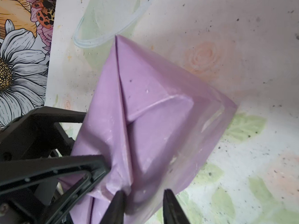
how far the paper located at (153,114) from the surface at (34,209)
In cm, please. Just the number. 10.9
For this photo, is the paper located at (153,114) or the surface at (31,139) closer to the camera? paper located at (153,114)
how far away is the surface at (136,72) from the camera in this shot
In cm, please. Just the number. 8.4
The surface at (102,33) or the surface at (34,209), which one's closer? surface at (34,209)
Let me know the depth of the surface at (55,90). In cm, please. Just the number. 47.7
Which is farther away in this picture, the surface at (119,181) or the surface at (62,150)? surface at (62,150)
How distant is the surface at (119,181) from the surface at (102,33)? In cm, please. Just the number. 32.6
